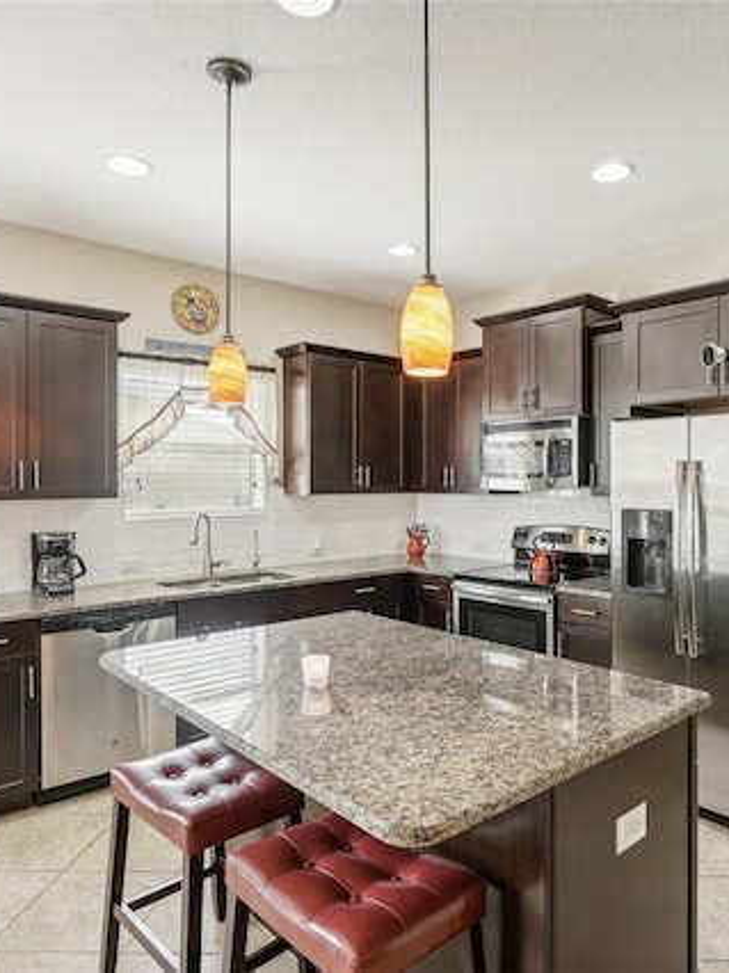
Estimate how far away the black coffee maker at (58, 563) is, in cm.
366.8
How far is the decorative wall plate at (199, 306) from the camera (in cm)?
438.7
